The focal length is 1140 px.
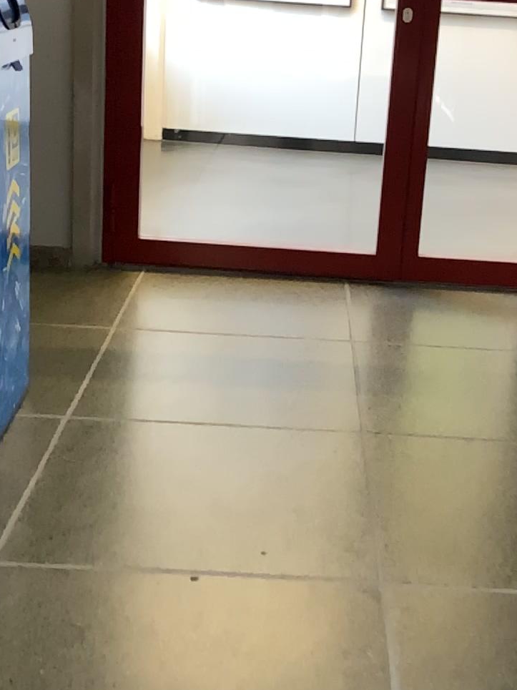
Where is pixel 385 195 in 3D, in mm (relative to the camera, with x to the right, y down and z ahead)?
(451, -529, 4004)

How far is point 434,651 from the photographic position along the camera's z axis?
1.96 metres

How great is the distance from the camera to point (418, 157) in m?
3.98

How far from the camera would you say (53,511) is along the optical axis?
93.5 inches

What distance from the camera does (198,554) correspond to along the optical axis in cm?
224

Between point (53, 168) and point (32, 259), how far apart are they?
33 cm

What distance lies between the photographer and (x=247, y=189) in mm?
4699

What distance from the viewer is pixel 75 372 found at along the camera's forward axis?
3092 millimetres

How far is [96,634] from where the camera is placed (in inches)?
77.6

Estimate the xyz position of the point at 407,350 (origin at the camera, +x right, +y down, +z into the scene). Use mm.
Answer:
(443, 17, 3396)

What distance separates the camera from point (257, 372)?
10.4 feet

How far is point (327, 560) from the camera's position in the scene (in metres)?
2.24

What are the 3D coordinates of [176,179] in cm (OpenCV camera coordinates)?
(-34, -70, 480)
